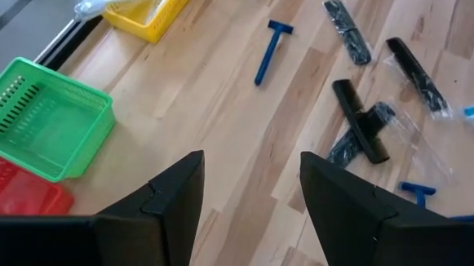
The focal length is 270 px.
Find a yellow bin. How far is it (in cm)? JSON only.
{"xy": [122, 18], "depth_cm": 35.7}
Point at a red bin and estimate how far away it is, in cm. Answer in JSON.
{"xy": [6, 191], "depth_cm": 33.5}
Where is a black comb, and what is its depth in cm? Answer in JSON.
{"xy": [414, 71], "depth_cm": 38.0}
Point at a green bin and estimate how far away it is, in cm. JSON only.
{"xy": [41, 117], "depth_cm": 36.6}
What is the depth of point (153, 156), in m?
0.348
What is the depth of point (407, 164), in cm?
33.8
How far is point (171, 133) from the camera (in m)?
0.359
